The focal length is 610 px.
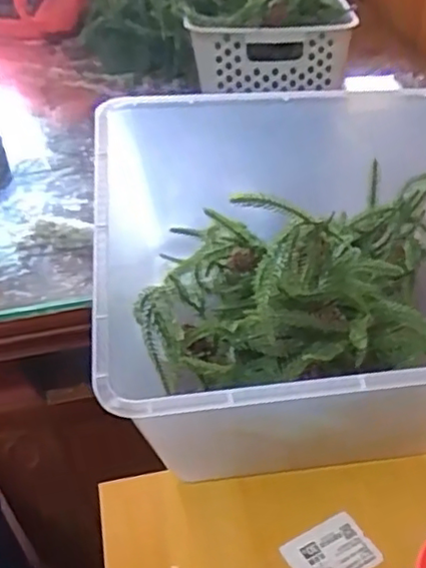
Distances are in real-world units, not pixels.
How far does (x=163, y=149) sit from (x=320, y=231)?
0.586 ft

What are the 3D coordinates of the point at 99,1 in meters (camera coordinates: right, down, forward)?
(-0.166, -0.425, 1.141)

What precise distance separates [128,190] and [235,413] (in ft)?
1.04

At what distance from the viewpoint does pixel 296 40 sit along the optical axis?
0.83 meters

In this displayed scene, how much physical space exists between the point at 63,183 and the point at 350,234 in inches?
15.03

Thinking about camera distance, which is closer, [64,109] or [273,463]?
[273,463]

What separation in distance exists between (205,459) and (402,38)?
1117 millimetres

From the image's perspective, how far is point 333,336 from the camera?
45.0cm

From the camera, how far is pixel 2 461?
0.72m

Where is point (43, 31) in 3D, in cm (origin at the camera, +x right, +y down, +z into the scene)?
(-27.0, -40.0, 121.0)

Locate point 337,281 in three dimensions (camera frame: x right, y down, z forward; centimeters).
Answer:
(9.4, 0.0, 46.4)

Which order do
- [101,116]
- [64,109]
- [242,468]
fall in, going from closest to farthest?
[242,468] < [101,116] < [64,109]

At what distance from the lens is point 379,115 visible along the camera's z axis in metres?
0.56

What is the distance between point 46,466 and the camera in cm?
73.4

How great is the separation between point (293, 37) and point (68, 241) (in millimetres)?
389

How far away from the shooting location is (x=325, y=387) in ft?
1.11

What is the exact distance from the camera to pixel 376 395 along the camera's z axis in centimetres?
35.0

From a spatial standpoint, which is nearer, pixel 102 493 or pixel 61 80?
pixel 102 493

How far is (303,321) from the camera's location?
0.44m

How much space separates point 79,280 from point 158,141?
147 mm

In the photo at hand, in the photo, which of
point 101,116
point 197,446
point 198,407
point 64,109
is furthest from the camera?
point 64,109

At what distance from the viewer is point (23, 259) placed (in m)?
0.66
